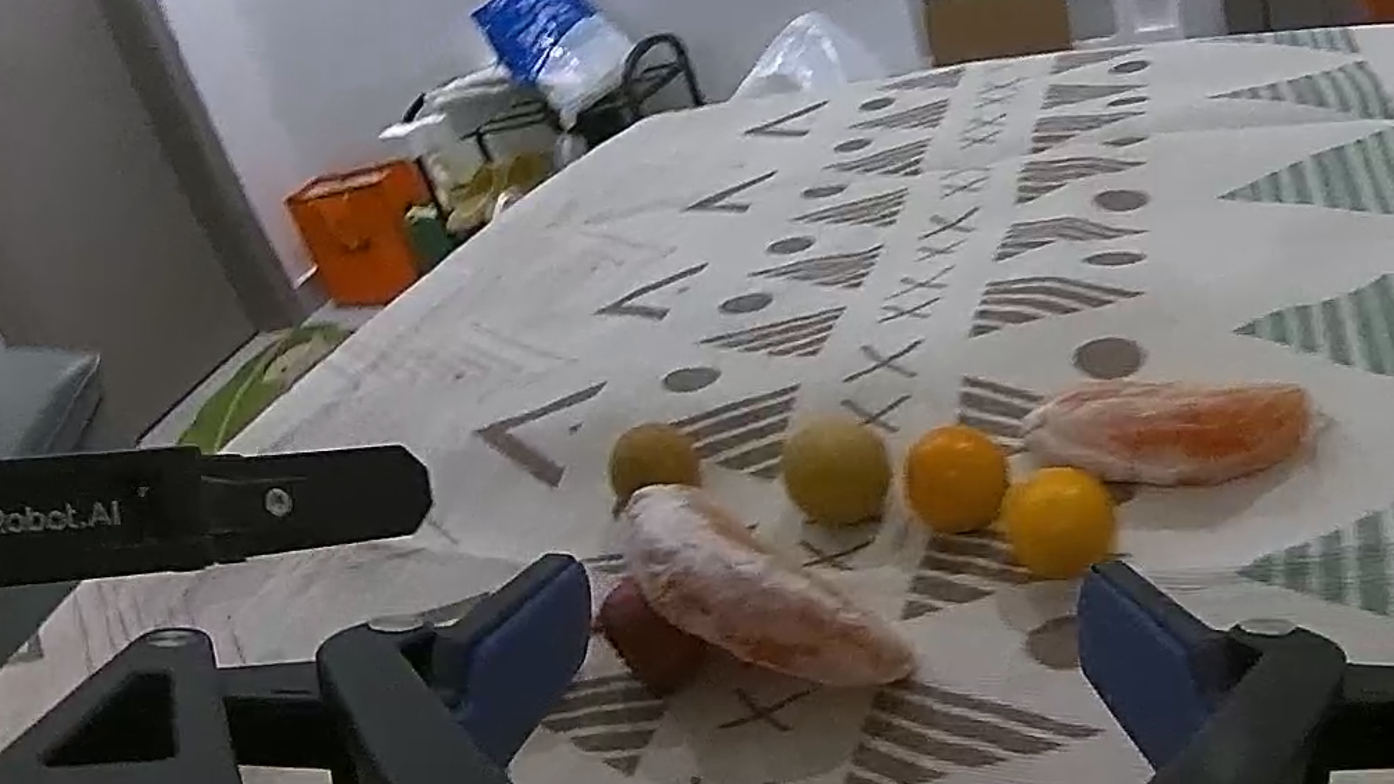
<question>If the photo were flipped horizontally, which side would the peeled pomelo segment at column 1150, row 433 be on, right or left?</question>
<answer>left</answer>
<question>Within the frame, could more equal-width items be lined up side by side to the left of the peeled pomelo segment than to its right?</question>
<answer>yes</answer>
